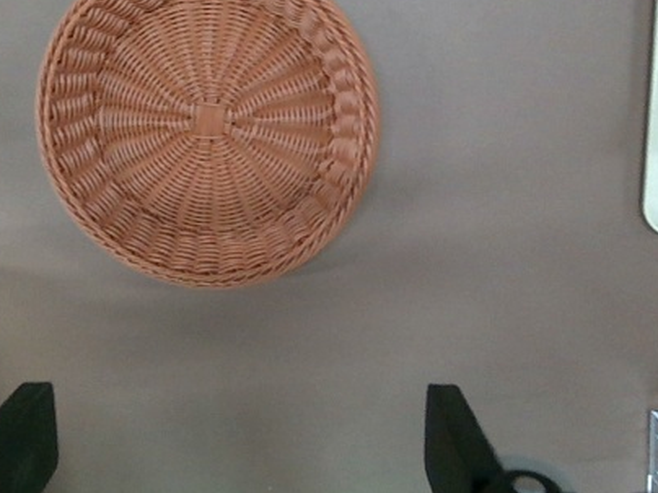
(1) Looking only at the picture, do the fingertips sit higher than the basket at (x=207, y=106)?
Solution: No.
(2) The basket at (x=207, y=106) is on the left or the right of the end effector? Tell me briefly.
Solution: left
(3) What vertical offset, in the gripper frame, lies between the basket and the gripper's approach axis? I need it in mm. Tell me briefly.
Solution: Jog 61 mm up.
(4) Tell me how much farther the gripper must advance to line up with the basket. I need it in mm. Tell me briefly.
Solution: 425 mm from the fingertips.
